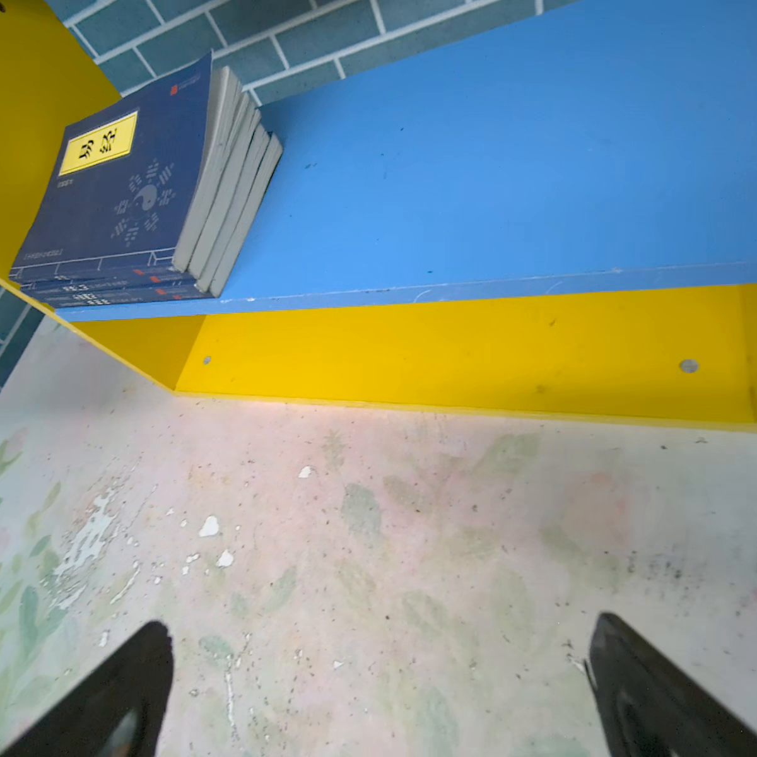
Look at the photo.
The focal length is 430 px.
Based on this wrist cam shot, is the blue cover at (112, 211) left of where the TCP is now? yes
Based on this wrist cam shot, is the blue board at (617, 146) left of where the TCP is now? no
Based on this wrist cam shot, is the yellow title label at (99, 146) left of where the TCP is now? yes
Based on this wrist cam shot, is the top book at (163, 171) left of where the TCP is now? yes
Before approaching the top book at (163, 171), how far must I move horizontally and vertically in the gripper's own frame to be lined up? left by 13.1 cm; up by 8.5 cm
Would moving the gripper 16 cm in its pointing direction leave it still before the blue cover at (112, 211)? yes
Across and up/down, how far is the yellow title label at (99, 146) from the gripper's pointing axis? left by 20.1 cm; up by 10.1 cm
